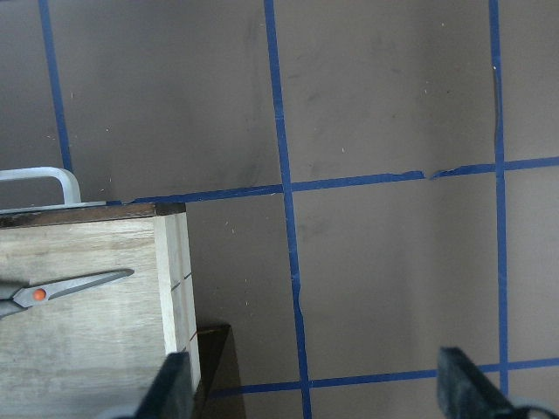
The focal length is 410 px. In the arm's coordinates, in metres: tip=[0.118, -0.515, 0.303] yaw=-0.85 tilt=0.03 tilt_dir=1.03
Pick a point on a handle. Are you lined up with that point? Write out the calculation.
Handle: at (71, 188)
Where the gripper would land: (296, 241)
Gap right in the image ≈ -0.176 m
Gap up in the image ≈ 0.068 m
Image right, in the arm's axes = (cos(yaw), sin(yaw)) = (cos(-0.85), sin(-0.85)) = (0.660, -0.751)
Image up, in the arm's axes = (-sin(yaw), cos(yaw)) = (0.751, 0.660)
Move = gap right × image right + gap up × image up = -0.176 × (0.660, -0.751) + 0.068 × (0.751, 0.660) = (-0.065, 0.177) m
Target = tip + move = (0.118, -0.515) + (-0.065, 0.177) = (0.053, -0.338) m
Distance to move = √((-0.065)² + 0.177²) = 0.189 m
Lined up (within 0.02 m)? 0.189 ≥ 0.02, so no
